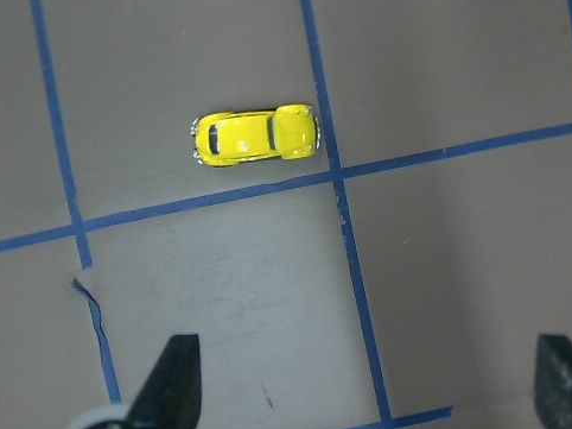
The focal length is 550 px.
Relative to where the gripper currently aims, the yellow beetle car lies 8.8 centimetres left and 3.5 centimetres up.
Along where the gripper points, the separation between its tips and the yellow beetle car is 29.5 centimetres.
